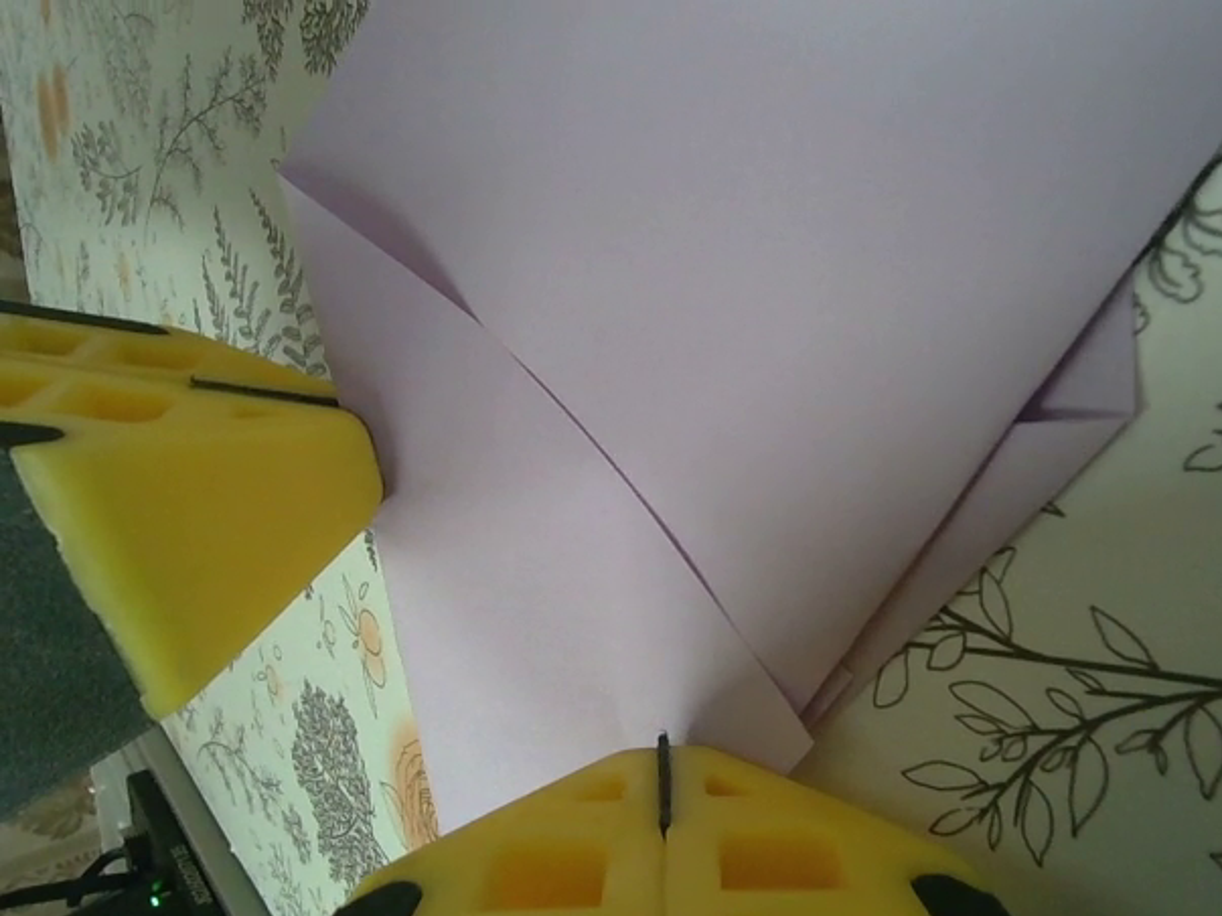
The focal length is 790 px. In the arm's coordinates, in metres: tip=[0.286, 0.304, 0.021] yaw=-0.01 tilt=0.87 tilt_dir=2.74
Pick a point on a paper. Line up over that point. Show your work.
Paper: pixel (773, 302)
Going straight down, the gripper lands at: (700, 769)
Offset right in the picture ~ 0.010 m
Offset up in the picture ~ 0.055 m
Picture right, in the arm's axes = (cos(yaw), sin(yaw)) = (cos(-0.01), sin(-0.01)) = (1.000, -0.010)
Picture up, in the arm's axes = (-sin(yaw), cos(yaw)) = (0.010, 1.000)
Move = offset right * picture right + offset up * picture up = 0.010 * (1.000, -0.010) + 0.055 * (0.010, 1.000) = (0.011, 0.055) m
New position = tip + move = (0.286, 0.304) + (0.011, 0.055) = (0.297, 0.359) m
Distance to move = sqrt(0.011**2 + 0.055**2) = 0.056 m
Lined up to begin with (within 0.02 m)? 0.056 >= 0.02, so no
